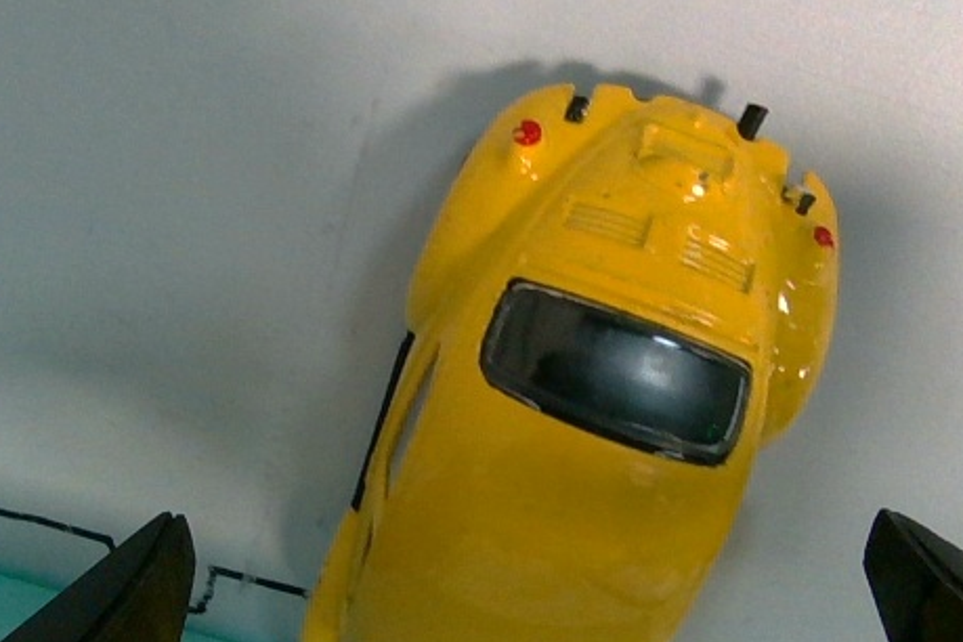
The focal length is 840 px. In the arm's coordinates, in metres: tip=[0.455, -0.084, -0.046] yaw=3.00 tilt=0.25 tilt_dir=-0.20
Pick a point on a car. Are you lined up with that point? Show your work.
Car: pixel (578, 437)
Where the gripper would land: (513, 519)
Error right in the image ≈ 0.006 m
Error up in the image ≈ 0.019 m
Image right, in the arm's axes = (cos(yaw), sin(yaw)) = (cos(3.00), sin(3.00)) = (-0.990, 0.141)
Image up, in the arm's axes = (-sin(yaw), cos(yaw)) = (-0.141, -0.990)
Move = error right * image right + error up * image up = 0.006 * (-0.990, 0.141) + 0.019 * (-0.141, -0.990) = (-0.009, -0.018) m
Goal = tip + move = (0.455, -0.084) + (-0.009, -0.018) = (0.446, -0.102) m
Distance to move = sqrt((-0.009)^2 + (-0.018)^2) = 0.02012 m
Lined up (within 0.02 m)? 0.02012 >= 0.02, so no
